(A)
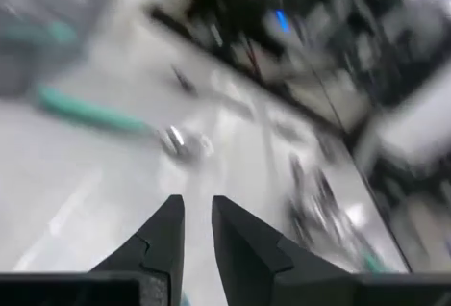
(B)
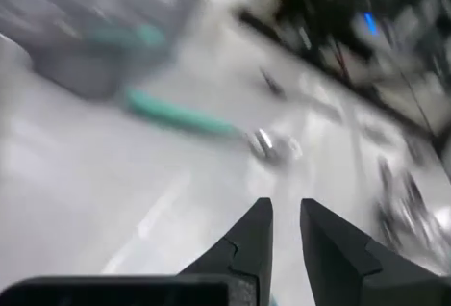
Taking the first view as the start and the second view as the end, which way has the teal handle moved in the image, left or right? right
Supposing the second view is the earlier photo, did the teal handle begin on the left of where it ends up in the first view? no
